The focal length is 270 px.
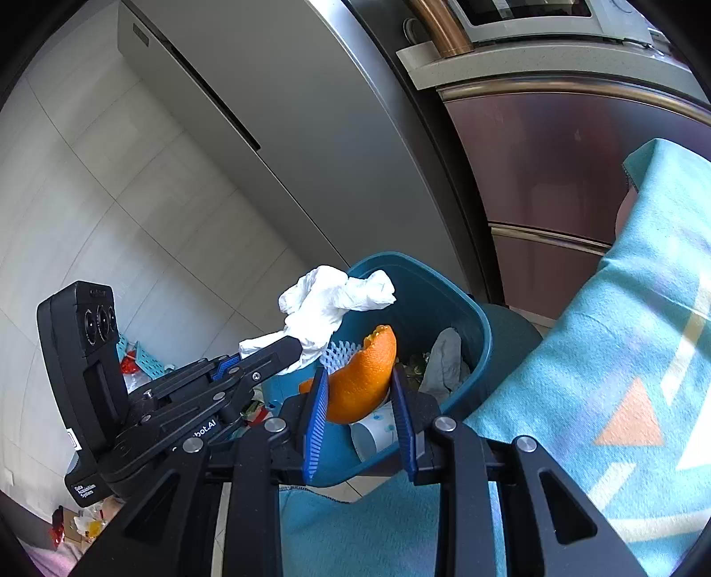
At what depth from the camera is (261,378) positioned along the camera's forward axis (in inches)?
5.99

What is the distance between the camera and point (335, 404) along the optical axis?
0.396ft

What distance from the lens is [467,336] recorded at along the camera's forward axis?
0.756ft

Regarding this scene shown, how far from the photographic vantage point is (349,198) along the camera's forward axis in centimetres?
64.9

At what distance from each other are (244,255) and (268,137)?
694 mm

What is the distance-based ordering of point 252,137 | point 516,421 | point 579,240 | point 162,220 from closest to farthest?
1. point 516,421
2. point 579,240
3. point 252,137
4. point 162,220

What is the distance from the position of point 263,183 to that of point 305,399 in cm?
95.0

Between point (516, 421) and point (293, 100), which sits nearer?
point (516, 421)

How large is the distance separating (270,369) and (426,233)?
1.704ft

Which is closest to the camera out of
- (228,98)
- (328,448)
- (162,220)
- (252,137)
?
(328,448)

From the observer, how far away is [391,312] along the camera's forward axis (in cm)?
33.2

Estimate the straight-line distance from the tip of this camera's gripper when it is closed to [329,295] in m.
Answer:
0.075

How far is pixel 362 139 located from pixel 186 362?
4.006 ft

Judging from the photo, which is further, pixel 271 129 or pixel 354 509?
pixel 271 129

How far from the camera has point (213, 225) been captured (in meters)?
1.048

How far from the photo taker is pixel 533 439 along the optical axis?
63 mm

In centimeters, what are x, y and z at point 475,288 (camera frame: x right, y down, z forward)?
(31.8, -5.2, 68.5)

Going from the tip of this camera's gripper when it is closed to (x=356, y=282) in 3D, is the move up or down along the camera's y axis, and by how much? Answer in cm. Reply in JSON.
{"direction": "up", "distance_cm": 5.4}

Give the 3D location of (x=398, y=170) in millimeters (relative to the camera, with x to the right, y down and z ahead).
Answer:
(77, -261, 468)

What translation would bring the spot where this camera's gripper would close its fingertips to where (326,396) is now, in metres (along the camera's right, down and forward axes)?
(-0.014, 0.002, -0.015)

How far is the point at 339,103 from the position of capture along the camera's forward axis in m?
0.387

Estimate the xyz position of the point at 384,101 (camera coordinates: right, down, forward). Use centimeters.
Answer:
(4.3, -33.0, 34.4)

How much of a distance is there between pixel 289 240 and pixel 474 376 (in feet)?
3.910

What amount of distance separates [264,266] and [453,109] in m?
1.100

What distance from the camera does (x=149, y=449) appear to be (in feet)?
0.255

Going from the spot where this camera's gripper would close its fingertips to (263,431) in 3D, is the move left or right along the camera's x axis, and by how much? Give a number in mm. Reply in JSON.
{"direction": "left", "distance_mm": 30}

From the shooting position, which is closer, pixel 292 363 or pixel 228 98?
pixel 292 363
